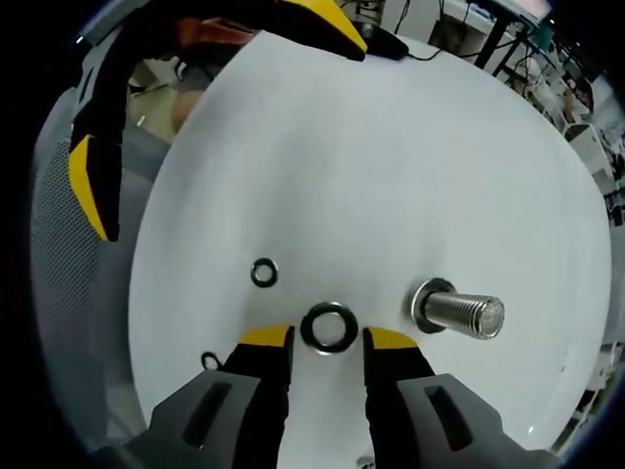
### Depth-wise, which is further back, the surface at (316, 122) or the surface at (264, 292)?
The surface at (316, 122) is further away.

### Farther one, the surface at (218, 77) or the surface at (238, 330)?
The more distant is the surface at (218, 77).

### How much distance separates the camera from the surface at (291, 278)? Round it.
It's about 13 centimetres away.

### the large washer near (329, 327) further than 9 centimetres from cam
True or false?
True.

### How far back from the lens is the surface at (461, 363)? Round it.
I'd say 11 centimetres.

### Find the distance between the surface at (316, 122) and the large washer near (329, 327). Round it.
It comes to 15 centimetres.

